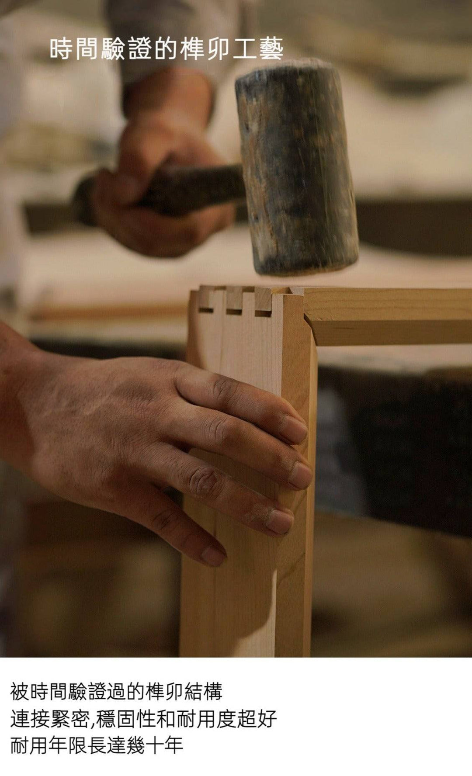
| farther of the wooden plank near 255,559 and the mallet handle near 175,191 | the mallet handle |
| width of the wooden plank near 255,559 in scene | 8.3 cm |
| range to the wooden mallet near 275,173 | 64.1 cm |
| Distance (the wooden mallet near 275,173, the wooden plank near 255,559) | 25.8 cm |
